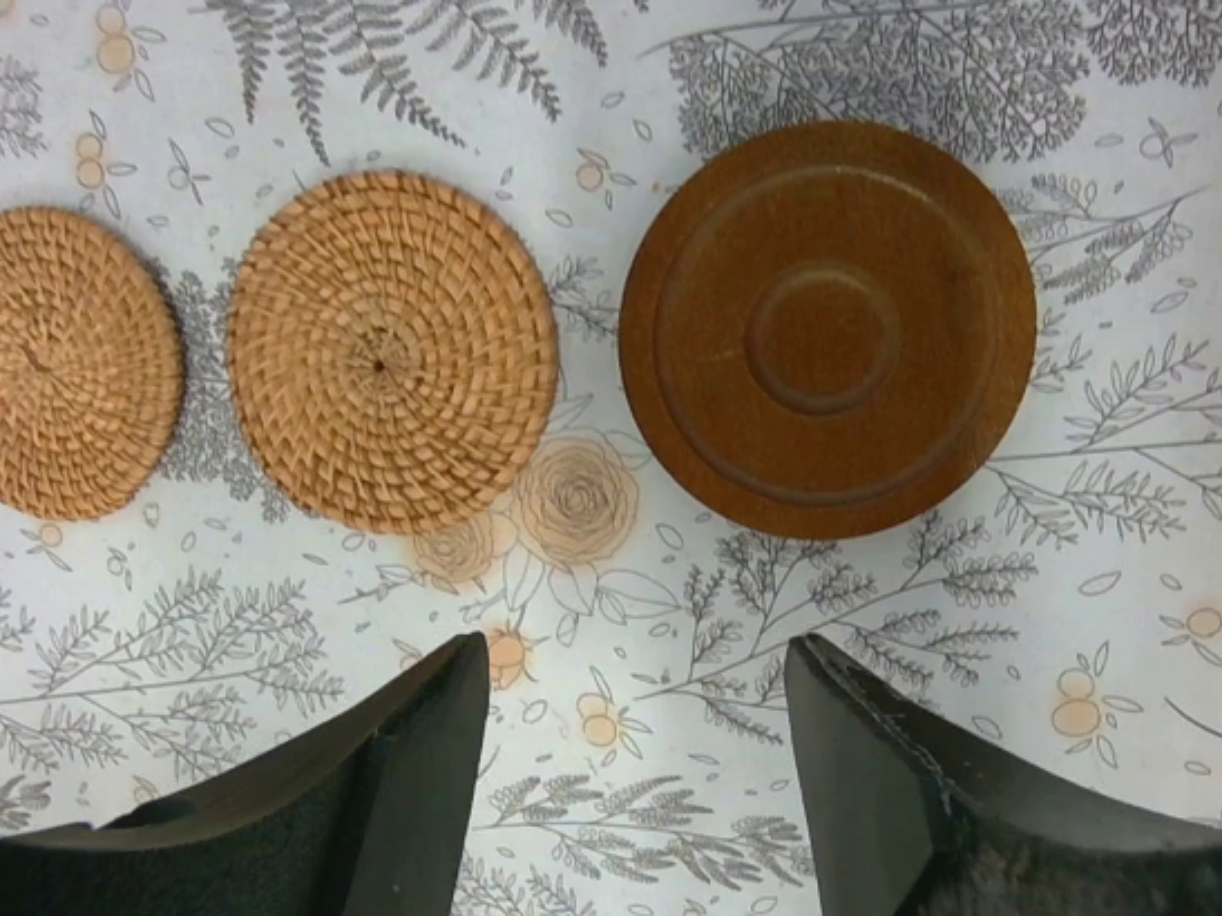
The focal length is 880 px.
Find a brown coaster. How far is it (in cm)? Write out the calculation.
Position in the image: (827, 336)
Edges: (827, 123), (827, 537)
Size in pixels = 537 - 123 = 414 px
True size ≈ 10.7 cm
Depth = focal length * true size / size in pixels = 880 * 10.7 / 414 = 22.7 cm
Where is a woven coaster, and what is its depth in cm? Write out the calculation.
Position in the image: (48, 334)
Edges: (51, 211), (51, 517)
Size in pixels = 517 - 211 = 306 px
True size ≈ 9.8 cm
Depth = focal length * true size / size in pixels = 880 * 9.8 / 306 = 28.2 cm
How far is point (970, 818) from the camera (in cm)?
7.2
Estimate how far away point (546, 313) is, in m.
0.25
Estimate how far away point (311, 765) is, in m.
0.09
